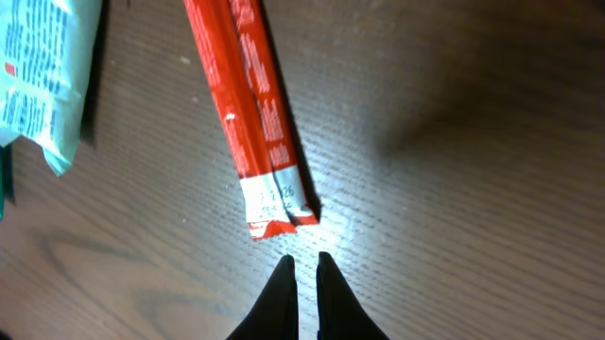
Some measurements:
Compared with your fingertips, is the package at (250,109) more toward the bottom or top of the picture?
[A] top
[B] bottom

[A]

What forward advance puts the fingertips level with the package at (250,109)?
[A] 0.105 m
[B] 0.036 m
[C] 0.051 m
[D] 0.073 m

[C]

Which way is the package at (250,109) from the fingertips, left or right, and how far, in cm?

Left by 2.0 cm

